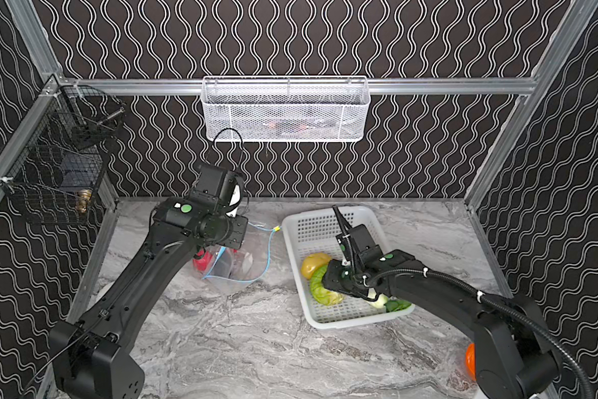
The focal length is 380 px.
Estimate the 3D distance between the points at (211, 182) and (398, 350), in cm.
62.1
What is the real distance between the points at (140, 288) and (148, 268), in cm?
3.0
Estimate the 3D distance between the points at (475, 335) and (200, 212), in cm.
40.9
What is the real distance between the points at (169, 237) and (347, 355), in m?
0.57
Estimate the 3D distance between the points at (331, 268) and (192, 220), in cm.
38.8
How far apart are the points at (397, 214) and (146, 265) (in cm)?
90.3
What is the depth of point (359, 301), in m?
0.99
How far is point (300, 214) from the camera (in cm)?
105.9
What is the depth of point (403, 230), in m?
1.16
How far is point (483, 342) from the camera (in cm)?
48.8
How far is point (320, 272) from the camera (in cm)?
93.4
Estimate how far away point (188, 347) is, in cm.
92.1
